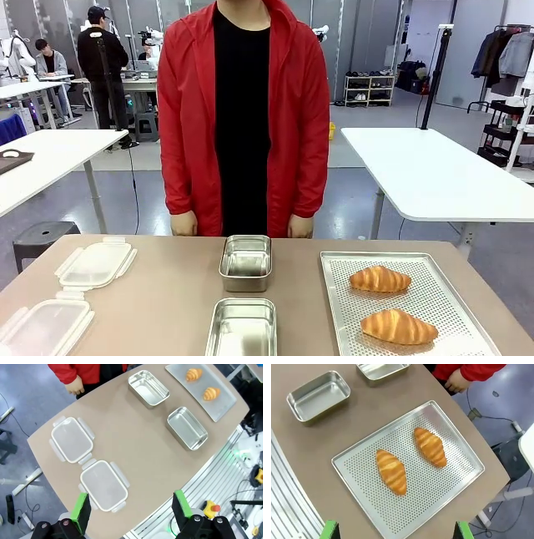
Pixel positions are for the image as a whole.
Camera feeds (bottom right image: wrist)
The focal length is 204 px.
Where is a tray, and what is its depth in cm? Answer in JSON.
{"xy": [442, 488], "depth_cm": 62.1}
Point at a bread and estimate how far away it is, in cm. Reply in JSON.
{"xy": [391, 471], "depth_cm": 55.4}
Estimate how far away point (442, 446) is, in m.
0.61
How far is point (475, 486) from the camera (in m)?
0.65
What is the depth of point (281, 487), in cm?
66.0
